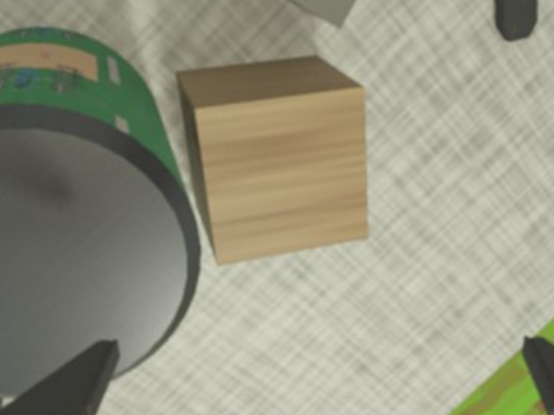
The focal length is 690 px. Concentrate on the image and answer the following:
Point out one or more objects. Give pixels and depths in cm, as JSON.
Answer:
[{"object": "block", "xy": [276, 155], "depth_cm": 22.1}, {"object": "can", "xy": [26, 218], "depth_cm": 15.2}]

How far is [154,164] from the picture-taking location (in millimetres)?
157

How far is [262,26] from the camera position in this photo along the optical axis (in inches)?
10.17

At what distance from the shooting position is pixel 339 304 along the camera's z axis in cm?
31.3

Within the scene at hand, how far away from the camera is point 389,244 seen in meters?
0.307

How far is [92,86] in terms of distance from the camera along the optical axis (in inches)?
6.98

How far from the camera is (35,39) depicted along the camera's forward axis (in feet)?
0.705

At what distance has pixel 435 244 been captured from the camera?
313mm
